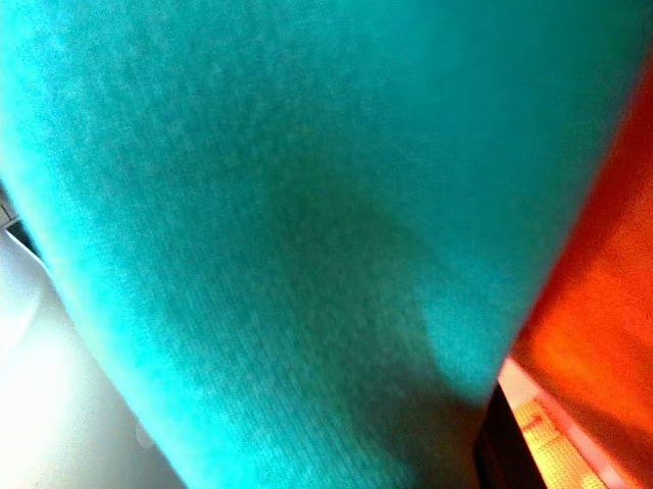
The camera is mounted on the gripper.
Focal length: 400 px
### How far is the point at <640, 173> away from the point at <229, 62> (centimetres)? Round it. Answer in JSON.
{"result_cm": 6}

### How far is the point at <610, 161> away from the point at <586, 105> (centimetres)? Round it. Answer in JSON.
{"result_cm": 1}

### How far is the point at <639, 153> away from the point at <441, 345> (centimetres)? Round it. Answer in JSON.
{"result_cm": 4}

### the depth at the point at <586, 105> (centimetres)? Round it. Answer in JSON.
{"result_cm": 6}

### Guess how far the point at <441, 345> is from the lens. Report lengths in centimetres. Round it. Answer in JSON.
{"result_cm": 6}

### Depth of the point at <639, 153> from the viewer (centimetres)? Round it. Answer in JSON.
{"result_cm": 6}

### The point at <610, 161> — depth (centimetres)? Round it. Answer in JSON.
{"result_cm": 6}

